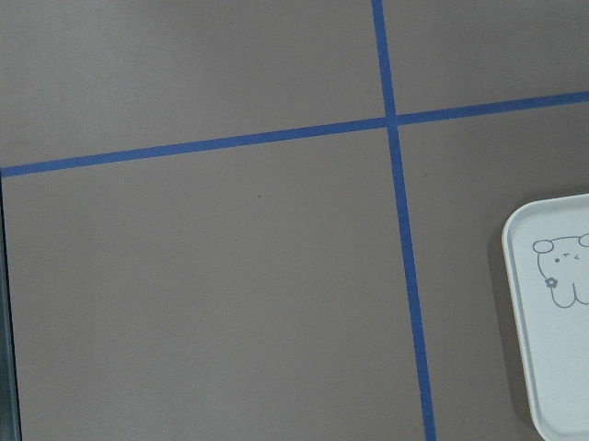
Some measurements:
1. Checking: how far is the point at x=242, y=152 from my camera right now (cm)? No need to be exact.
about 42 cm
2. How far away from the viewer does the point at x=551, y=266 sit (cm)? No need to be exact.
about 39 cm
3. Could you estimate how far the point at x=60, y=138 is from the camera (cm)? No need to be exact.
about 43 cm
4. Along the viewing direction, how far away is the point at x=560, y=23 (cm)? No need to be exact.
about 40 cm
